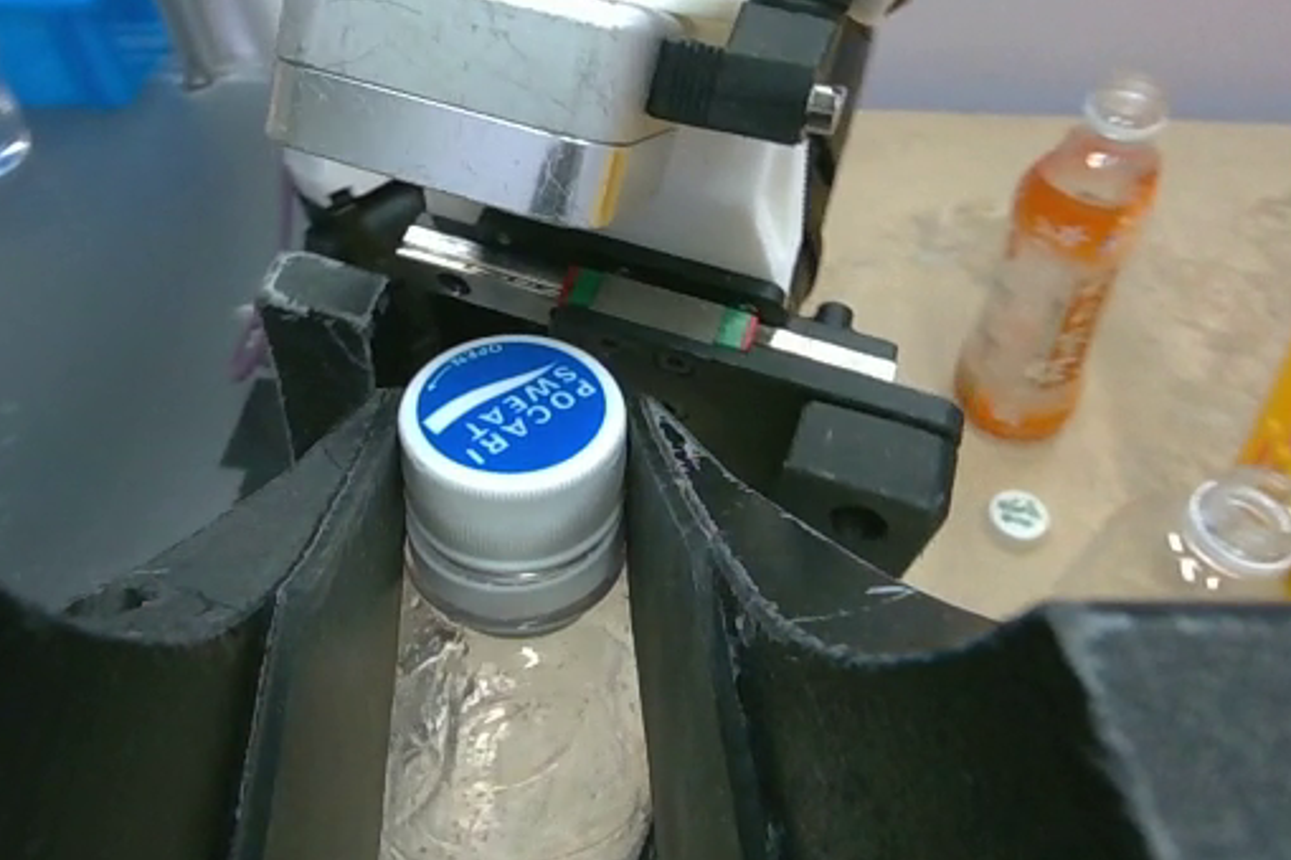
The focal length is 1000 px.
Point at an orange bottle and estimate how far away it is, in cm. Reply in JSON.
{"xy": [1084, 194], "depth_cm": 43.6}
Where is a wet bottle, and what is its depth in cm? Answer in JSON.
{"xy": [475, 417], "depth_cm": 12.7}
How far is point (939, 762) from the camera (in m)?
0.04
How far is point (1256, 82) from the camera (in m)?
0.72
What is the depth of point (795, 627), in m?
0.06
